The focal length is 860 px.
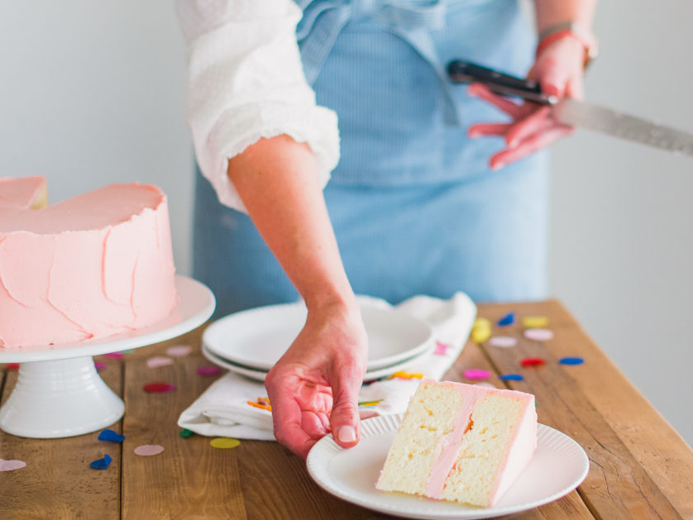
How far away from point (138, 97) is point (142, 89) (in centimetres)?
2

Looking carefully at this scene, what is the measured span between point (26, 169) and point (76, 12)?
34cm

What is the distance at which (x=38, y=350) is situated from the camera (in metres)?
0.85

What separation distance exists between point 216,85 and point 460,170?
20.9 inches

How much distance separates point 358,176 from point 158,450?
650 mm

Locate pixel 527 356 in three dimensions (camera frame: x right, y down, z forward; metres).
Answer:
(0.23, 0.13, 1.13)

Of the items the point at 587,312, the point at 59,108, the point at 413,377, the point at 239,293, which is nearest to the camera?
the point at 413,377

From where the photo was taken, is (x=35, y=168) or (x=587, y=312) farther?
(x=587, y=312)

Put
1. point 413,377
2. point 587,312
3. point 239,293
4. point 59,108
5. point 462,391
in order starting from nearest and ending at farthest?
point 462,391
point 413,377
point 239,293
point 59,108
point 587,312

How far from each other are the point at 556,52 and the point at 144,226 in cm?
71

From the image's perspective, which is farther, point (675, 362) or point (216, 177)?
point (675, 362)

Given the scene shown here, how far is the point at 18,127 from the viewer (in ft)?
5.82

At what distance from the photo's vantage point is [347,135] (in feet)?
4.58

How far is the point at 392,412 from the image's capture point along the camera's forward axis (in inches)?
35.9

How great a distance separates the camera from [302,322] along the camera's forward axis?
1.18 meters

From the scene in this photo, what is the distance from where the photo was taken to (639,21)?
1911 millimetres

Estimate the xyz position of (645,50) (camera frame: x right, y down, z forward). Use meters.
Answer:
(0.66, -0.46, 1.92)

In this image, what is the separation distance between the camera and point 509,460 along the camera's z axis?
71cm

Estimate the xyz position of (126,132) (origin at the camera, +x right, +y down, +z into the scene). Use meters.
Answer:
(-0.47, -0.27, 1.84)

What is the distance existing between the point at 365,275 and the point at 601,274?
870 millimetres

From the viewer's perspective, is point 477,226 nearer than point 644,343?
Yes

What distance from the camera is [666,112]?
193 centimetres

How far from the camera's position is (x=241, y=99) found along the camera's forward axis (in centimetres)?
102
